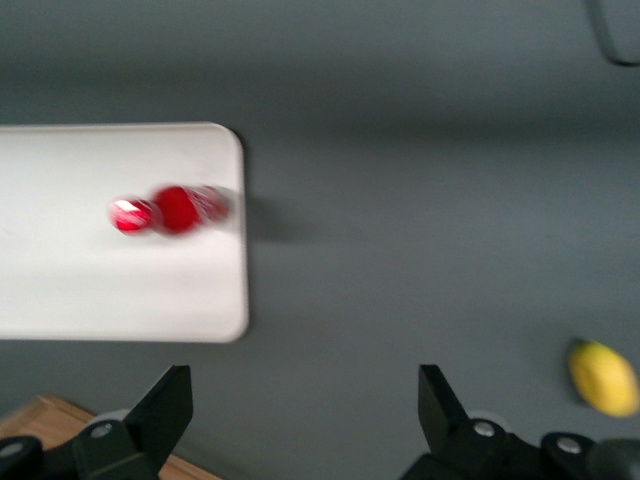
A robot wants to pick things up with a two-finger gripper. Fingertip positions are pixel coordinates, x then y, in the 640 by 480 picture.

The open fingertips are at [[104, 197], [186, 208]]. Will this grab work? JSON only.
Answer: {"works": true}

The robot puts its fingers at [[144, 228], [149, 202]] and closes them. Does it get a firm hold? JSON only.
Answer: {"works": false, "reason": "too_narrow"}

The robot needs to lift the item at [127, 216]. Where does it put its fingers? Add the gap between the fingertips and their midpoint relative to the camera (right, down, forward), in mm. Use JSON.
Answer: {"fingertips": [[153, 174], [158, 255]], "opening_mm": 72, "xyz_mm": [-149, -22, 338]}

